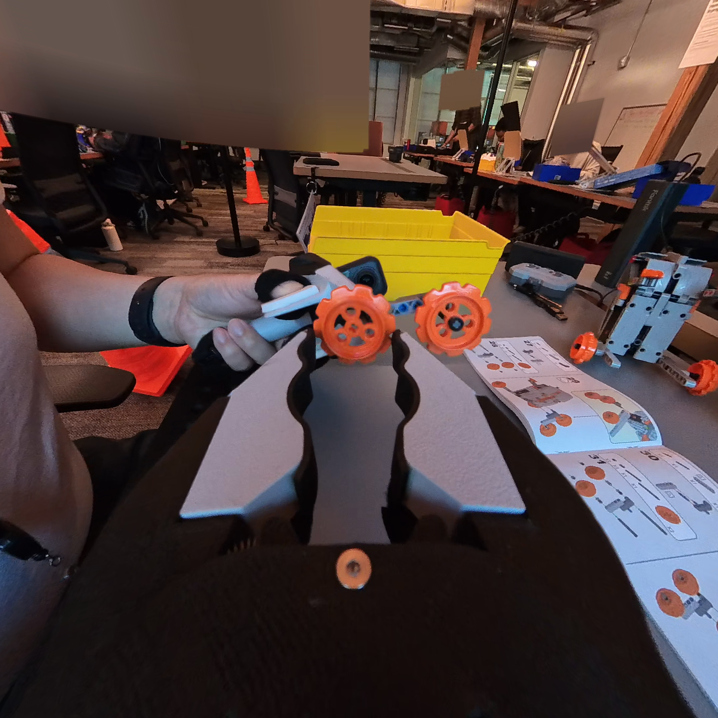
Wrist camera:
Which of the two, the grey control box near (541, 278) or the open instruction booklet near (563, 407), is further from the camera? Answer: the grey control box
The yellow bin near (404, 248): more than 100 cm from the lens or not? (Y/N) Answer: N
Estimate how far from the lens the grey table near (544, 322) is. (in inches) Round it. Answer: 18 in
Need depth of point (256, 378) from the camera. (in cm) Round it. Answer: 10 cm
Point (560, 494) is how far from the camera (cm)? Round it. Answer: 7 cm
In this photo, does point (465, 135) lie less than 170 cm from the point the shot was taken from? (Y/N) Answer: N
